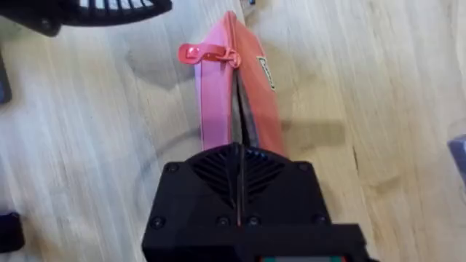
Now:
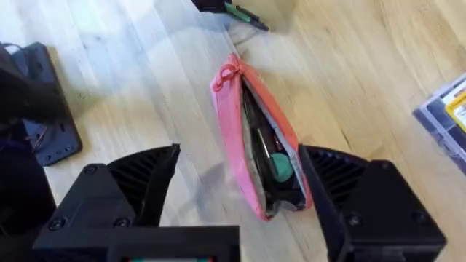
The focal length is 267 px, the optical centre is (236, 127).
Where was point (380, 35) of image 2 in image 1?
[440, 29]
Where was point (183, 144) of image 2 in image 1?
[145, 121]
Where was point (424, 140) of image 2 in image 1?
[452, 180]
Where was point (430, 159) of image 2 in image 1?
[451, 205]
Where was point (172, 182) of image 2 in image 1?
[124, 167]
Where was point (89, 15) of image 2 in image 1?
out of view
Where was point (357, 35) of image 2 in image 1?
[410, 22]
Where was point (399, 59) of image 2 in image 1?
[454, 68]
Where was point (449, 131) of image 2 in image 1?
out of view
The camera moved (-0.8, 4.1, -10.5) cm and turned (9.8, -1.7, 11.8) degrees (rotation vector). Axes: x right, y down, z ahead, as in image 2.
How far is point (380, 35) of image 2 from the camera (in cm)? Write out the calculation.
Match in image 1: (440, 29)
Lens distortion: small
Corrected for the turn = (440, 29) rotated by (-9.8, 1.7, -11.8) degrees = (421, 38)
Disparity in x = 421 − 380 = 41 px
Pixels from centre = 421 − 236 = 185 px
Depth = (focal length × move right − pixels from centre × move ahead) ÷ disparity = (267 × (-0.8) − 185 × (-10.5)) ÷ 41 = (-213.6 − (-1942.5)) ÷ 41 = 1728.9 ÷ 41 = 42.2 cm
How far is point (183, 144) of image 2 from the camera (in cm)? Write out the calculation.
Match in image 1: (145, 121)
Lens distortion: small
Corrected for the turn = (145, 121) rotated by (-9.8, 1.7, -11.8) degrees = (158, 185)
Disparity in y = 185 − 144 = 41 px
Pixels from centre = 185 − 127 = 58 px
Depth = (focal length × move down − pixels from centre × move ahead) ÷ disparity = (267 × 4.1 − 58 × (-10.5)) ÷ 41 = (1094.7 − (-609)) ÷ 41 = 1703.7 ÷ 41 = 41.6 cm
